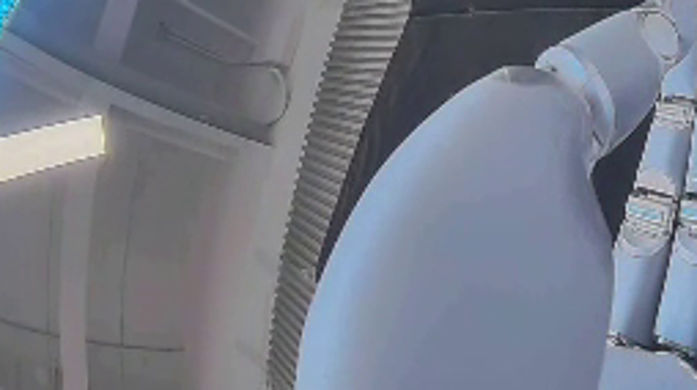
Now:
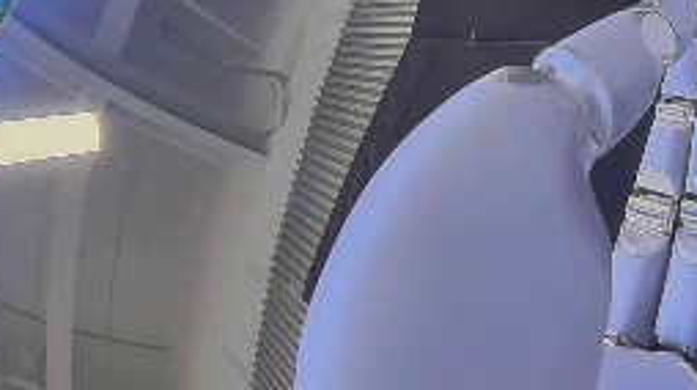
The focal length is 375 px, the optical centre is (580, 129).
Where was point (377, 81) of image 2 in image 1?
[378, 61]
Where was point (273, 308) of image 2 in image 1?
[285, 295]
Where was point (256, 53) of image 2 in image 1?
[255, 47]
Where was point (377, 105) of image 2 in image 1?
[379, 85]
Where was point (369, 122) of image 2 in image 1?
[371, 102]
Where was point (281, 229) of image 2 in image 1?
[289, 216]
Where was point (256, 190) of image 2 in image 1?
[262, 181]
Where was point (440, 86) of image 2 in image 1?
[442, 59]
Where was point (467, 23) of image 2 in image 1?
out of view
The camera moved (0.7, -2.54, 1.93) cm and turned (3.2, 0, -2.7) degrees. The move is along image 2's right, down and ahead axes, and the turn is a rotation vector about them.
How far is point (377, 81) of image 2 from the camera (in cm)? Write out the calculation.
Match in image 1: (378, 61)
Lens distortion: too large to triangulate
Depth by eye ≈ 126.1 cm
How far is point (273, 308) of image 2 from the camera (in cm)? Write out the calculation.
Match in image 1: (285, 295)
Lens distortion: too large to triangulate
Depth by eye ≈ 110.6 cm
